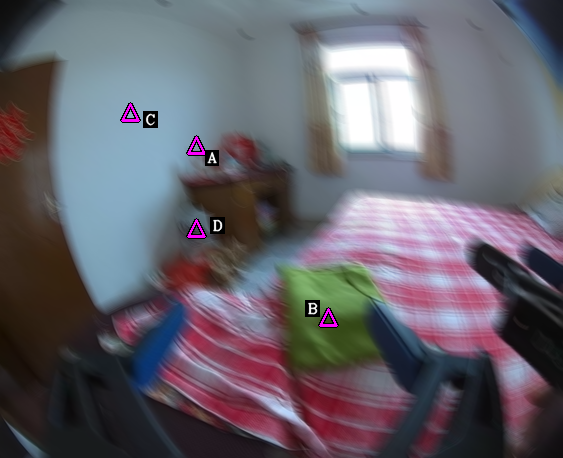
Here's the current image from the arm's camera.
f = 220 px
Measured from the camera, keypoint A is 1.90 m away.
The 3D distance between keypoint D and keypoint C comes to 1.20 m.
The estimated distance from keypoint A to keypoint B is 2.07 m.
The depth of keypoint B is 0.35 m.
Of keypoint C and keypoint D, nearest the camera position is keypoint C.
